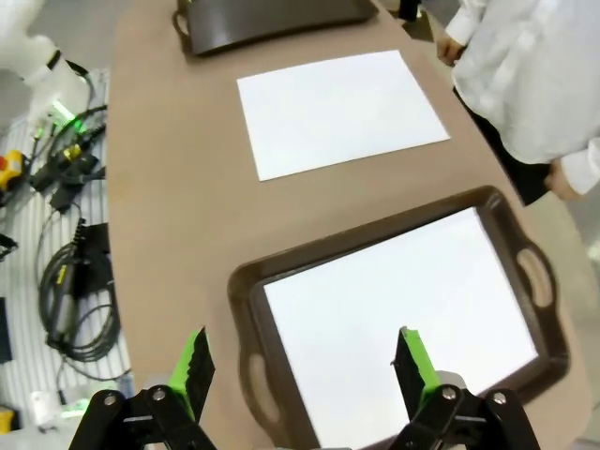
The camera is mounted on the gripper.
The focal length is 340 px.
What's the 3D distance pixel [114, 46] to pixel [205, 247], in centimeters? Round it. ~56 cm
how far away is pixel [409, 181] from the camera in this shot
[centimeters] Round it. ~46 cm
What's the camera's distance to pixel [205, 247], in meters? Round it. ~0.43 m
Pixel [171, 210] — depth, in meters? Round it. ~0.45 m
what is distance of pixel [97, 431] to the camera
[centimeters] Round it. ~7 cm
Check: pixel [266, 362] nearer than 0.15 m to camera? no
